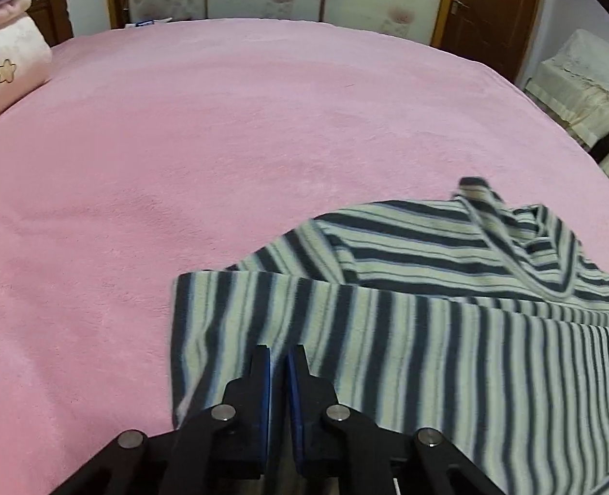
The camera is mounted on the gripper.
How far does the camera sit from the surface at 303,213?
1. 18.5 centimeters 2. 8.7 centimeters
Answer: 1. 18.5 centimeters
the surface at 381,114 further than 20 centimeters from cam
1. No 2. Yes
Answer: 2. Yes
If I'm looking through this camera, how far away is the surface at 499,276?
1. 7.9 centimeters 2. 15.6 centimeters
Answer: 2. 15.6 centimeters
Relative to the camera, is the surface at 163,156 farther off than the surface at 239,96?
1. No 2. Yes
Answer: 1. No
What's the spatial distance between the surface at 381,114 and the surface at 239,96?
1. 16.1 centimeters 2. 34.4 centimeters
Answer: 1. 16.1 centimeters
The surface at 275,70 nearer to the lens than the surface at 286,473?
1. No 2. Yes
Answer: 1. No
What distance separates the surface at 286,473 from the surface at 163,156?
1. 43.8 centimeters 2. 81.8 centimeters 3. 23.4 centimeters 4. 12.5 centimeters
Answer: 3. 23.4 centimeters
